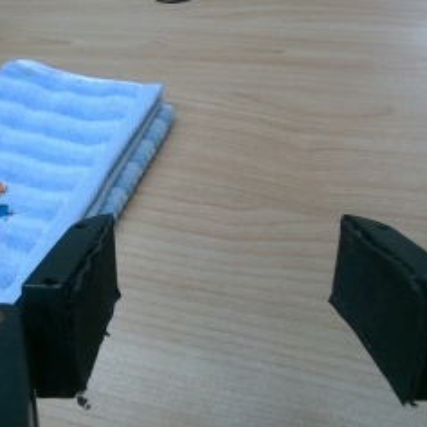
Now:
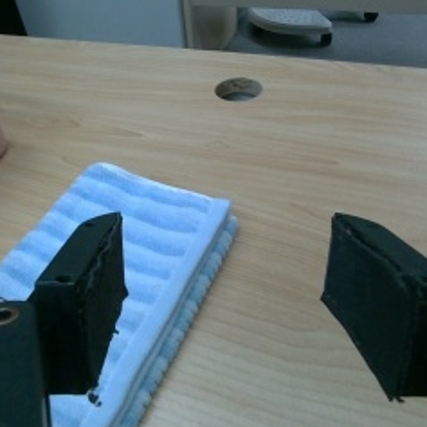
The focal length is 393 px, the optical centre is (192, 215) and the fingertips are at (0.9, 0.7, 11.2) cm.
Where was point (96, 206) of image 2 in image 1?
[11, 105]
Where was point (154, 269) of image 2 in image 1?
[76, 159]
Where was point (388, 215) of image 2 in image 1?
[337, 94]
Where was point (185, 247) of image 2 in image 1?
[111, 133]
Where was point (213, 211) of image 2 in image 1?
[142, 96]
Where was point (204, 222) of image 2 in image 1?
[132, 107]
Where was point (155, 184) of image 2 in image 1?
[79, 77]
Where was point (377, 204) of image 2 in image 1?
[325, 85]
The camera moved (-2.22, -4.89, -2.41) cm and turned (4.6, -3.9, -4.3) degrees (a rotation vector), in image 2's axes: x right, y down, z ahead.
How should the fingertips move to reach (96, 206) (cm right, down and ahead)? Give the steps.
In image 1: (11, 105)
Lens distortion: small
Without the rotation = (11, 105) rotated by (-4.6, 3.9, 4.3) degrees = (53, 129)
Shift in y = 129 − 206 = -77 px
Pixels from centre = 129 − 215 = -86 px
Depth = (focal length × move down − pixels from centre × move ahead) ÷ shift = (393 × (-4.89) − (-86) × (-2.41)) ÷ (-77) = (-1921.77 − 207.26) ÷ (-77) = -2129.03 ÷ (-77) = 27.6 cm
Right of the camera = (x − centre x) × depth ÷ focal length = (96 − 192) × 27.6 ÷ 393 = -6.7 cm
Down from the camera = (y − centre y) × depth ÷ focal length = (206 − 215) × 27.6 ÷ 393 = -0.6 cm
Offset = (right, down, depth) − fingertips = (-6.7, -0.6, 27.6) − (0.9, 0.7, 11.2) = (-7.6, -1.3, 16.4) cm
Between the fingers? no
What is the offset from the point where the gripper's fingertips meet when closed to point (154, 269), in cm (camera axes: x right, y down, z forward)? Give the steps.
In image 1: (76, 159)
Lens distortion: small
Without the rotation = (76, 159) rotated by (-4.6, 3.9, 4.3) degrees = (109, 184)
Shift in y = 184 − 269 = -85 px
Pixels from centre = 184 − 215 = -31 px
Depth = (focal length × move down − pixels from centre × move ahead) ÷ shift = (393 × (-4.89) − (-31) × (-2.41)) ÷ (-85) = (-1921.77 − 74.71) ÷ (-85) = -1996.48 ÷ (-85) = 23.5 cm
Right of the camera = (x − centre x) × depth ÷ focal length = (154 − 192) × 23.5 ÷ 393 = -2.3 cm
Down from the camera = (y − centre y) × depth ÷ focal length = (269 − 215) × 23.5 ÷ 393 = 3.2 cm
Offset = (right, down, depth) − fingertips = (-2.3, 3.2, 23.5) − (0.9, 0.7, 11.2) = (-3.2, 2.5, 12.3) cm
Between the fingers? no
